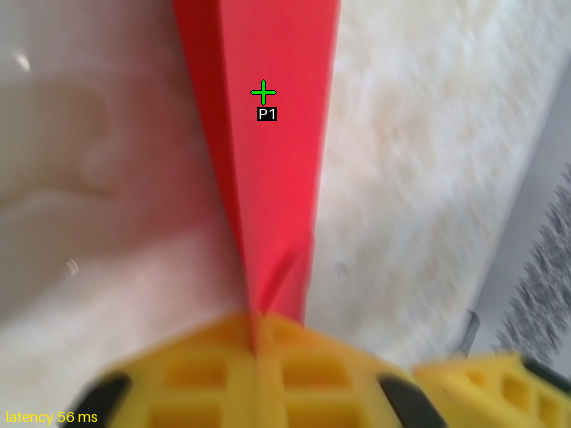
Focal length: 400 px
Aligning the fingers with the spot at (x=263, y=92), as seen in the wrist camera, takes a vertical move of 4.7 cm up.
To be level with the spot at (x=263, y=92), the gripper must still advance 4.2 cm.
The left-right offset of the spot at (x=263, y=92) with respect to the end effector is 0.2 cm to the right.
